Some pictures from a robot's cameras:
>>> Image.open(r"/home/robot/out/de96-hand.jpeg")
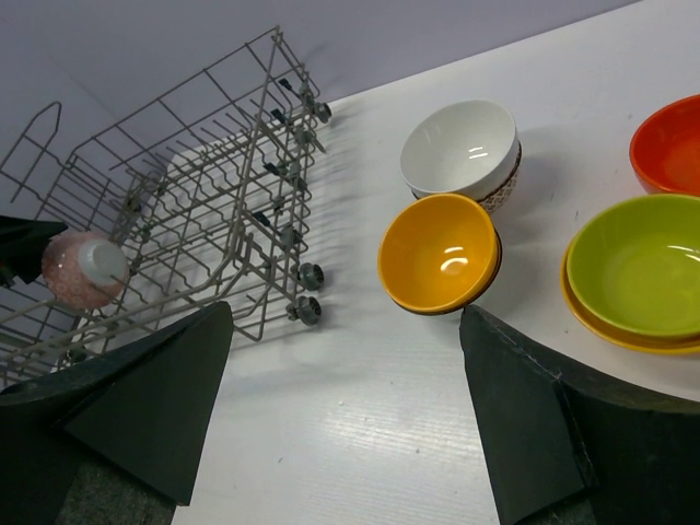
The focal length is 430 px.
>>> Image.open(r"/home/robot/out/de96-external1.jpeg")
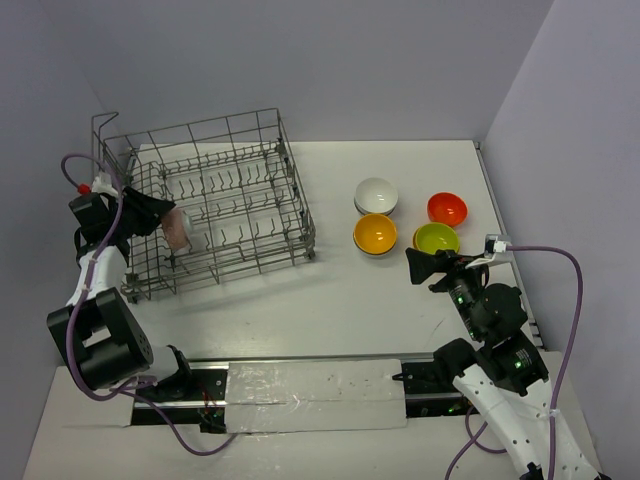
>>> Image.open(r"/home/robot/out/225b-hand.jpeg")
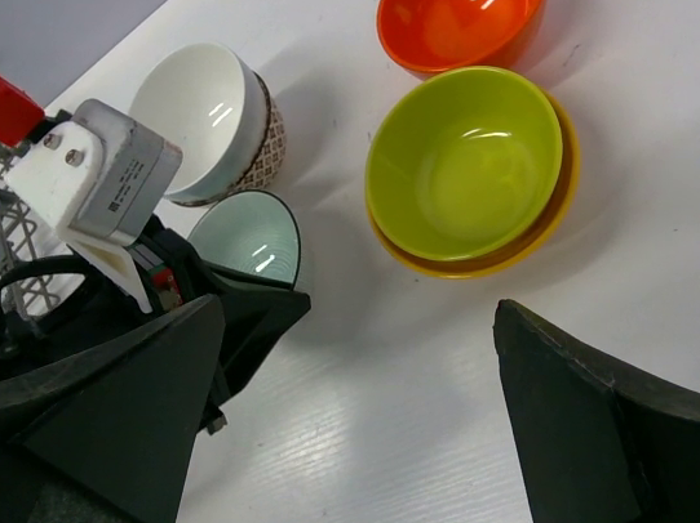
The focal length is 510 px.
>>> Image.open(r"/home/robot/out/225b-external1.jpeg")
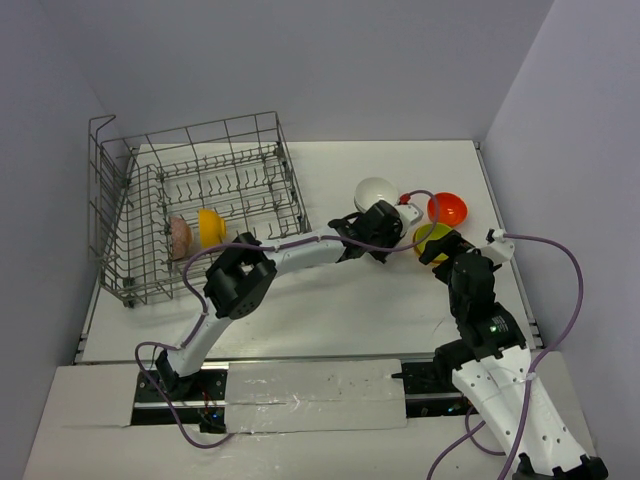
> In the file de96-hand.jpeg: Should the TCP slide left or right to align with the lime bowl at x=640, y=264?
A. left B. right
B
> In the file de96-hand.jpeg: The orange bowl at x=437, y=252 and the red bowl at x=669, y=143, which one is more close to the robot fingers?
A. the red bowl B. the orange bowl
B
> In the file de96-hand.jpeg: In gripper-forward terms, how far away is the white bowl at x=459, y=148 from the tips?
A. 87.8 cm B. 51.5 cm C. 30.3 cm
C
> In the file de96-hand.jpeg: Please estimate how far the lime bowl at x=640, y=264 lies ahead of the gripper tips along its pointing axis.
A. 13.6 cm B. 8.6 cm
A
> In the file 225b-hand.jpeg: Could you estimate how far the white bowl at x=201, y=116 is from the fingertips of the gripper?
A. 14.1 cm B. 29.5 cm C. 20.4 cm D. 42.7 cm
B
